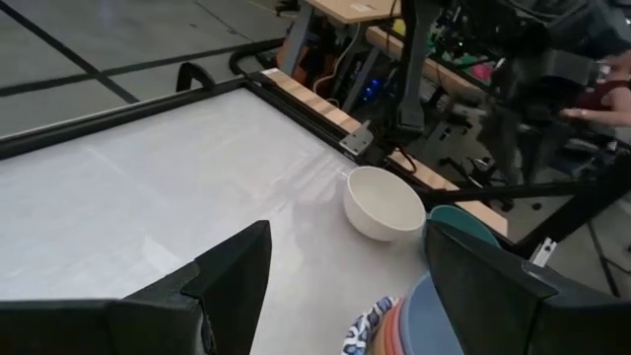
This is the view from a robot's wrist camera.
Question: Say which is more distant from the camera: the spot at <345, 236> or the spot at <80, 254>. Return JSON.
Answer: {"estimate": "spot at <345, 236>"}

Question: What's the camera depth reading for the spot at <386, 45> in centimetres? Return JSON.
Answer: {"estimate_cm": 231.4}

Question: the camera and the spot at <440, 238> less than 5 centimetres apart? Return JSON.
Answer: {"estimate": false}

